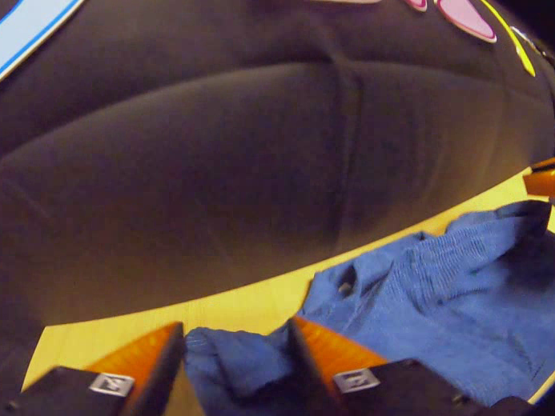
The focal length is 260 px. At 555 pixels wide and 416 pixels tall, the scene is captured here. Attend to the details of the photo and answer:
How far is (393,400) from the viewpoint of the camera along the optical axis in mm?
49

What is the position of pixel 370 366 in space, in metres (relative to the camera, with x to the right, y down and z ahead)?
(0.041, 0.069, 0.079)

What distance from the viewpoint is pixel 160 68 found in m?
0.097

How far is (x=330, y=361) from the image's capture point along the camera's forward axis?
0.089m

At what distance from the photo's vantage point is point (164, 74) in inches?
3.94

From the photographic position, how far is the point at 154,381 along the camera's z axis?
0.067 metres

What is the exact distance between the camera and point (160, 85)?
0.336 ft

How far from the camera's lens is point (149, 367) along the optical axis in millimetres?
74

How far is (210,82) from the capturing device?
110 millimetres

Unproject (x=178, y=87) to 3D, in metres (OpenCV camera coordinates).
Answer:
(-0.045, -0.069, 0.106)

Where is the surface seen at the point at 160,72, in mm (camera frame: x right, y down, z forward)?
(-52, -77, 99)

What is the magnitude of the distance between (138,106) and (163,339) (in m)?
0.137

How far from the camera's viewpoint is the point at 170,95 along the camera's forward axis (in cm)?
10.7

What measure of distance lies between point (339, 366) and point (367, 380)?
21 millimetres
